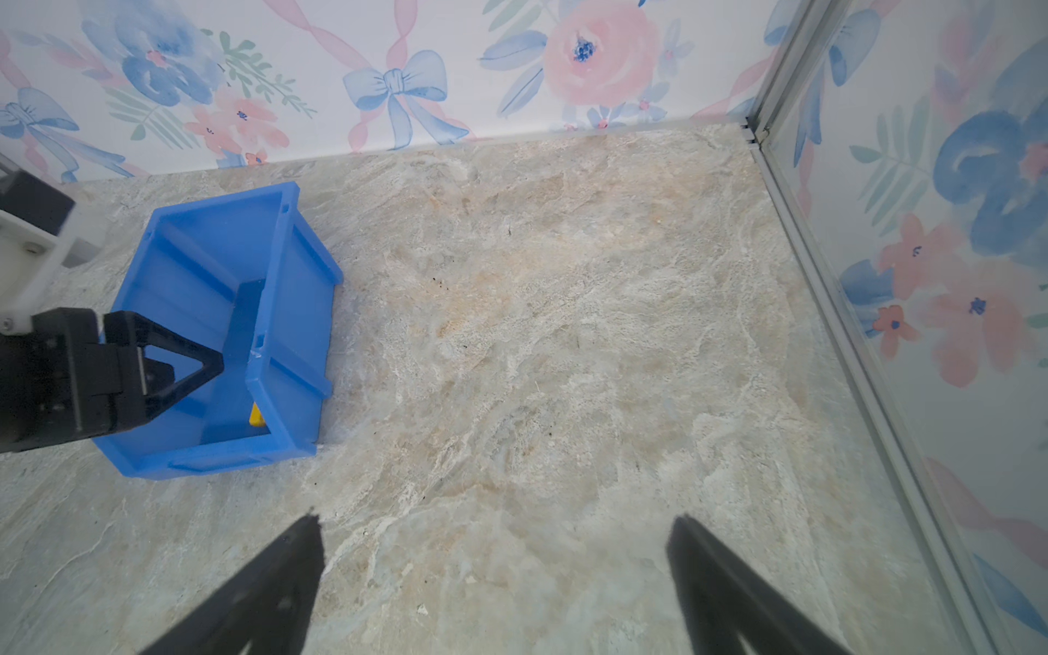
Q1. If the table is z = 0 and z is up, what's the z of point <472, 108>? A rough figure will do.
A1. Its height is 28 mm.

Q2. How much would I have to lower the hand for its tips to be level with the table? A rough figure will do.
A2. The tips are 240 mm up.

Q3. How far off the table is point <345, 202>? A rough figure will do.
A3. It's 0 mm up.

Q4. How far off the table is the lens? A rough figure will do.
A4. The camera is at 346 mm.

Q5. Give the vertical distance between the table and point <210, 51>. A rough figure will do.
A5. It's 137 mm up.

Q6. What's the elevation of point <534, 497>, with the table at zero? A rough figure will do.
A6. Its height is 0 mm.

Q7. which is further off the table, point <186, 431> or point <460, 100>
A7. It's point <460, 100>.

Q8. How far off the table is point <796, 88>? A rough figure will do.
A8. Its height is 31 mm.

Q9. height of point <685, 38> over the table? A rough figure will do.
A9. It's 80 mm up.

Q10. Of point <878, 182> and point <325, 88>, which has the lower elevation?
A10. Point <878, 182> is lower.

